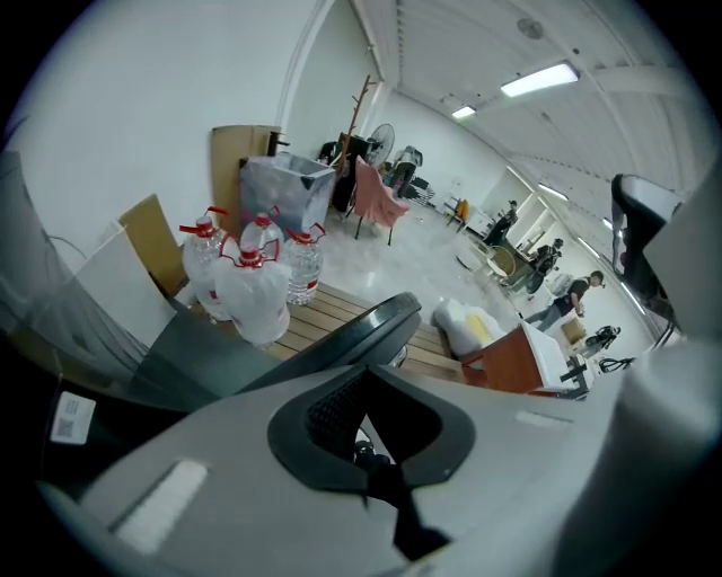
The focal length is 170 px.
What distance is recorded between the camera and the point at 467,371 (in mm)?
1096

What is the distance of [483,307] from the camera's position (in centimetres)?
222.7

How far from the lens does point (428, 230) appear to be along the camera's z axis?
3336 millimetres

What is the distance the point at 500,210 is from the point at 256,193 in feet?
22.206

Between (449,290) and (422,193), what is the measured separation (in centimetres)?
360.0

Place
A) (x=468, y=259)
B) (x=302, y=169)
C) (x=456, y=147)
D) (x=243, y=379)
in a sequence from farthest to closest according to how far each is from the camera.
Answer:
(x=456, y=147) > (x=468, y=259) > (x=302, y=169) > (x=243, y=379)

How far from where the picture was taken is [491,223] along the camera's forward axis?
191.82 inches

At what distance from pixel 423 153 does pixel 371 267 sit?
449.1 centimetres

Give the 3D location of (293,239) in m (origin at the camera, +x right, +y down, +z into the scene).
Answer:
(-0.330, -0.209, 0.746)

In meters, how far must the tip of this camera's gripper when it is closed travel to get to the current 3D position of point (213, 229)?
0.748

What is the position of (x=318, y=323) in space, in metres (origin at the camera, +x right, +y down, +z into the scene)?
(-0.270, 0.235, 0.968)

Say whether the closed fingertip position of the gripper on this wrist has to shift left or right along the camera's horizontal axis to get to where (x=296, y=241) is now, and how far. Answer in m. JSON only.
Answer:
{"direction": "left", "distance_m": 0.347}

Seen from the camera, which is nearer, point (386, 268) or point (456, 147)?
point (386, 268)

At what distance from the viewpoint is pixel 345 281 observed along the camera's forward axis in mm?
1519

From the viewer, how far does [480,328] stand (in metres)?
1.433

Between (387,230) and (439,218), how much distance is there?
9.480ft

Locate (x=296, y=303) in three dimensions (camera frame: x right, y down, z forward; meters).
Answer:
(-0.421, 0.121, 1.001)

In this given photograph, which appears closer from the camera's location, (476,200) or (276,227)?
(276,227)

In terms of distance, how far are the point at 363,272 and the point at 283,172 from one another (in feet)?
3.675

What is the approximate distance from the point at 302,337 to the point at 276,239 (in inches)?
21.31

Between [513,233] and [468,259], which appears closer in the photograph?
[468,259]

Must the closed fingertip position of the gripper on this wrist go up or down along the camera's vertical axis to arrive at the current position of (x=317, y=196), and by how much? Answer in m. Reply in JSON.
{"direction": "up", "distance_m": 0.634}

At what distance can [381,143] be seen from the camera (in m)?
2.274

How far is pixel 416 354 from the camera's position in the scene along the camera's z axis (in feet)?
3.496

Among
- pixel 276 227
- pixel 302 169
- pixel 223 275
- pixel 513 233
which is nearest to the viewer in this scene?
pixel 223 275

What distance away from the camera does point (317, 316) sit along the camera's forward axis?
1013 mm

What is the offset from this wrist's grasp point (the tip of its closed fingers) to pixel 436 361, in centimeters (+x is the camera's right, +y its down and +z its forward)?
(48.9, 48.6, 96.8)
